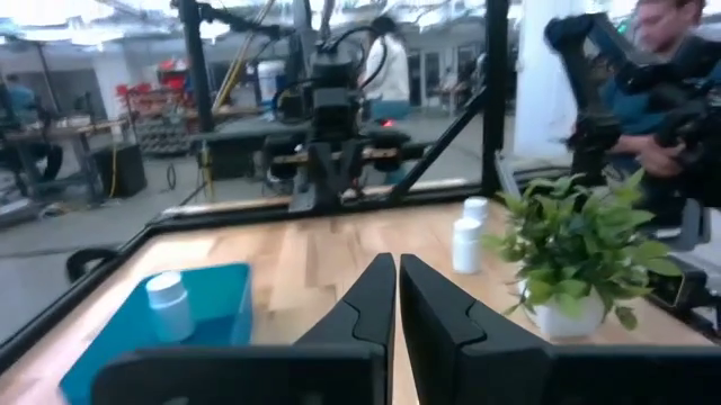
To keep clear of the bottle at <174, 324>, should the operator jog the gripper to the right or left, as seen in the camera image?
right

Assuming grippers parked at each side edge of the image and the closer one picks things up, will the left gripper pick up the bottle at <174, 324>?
yes

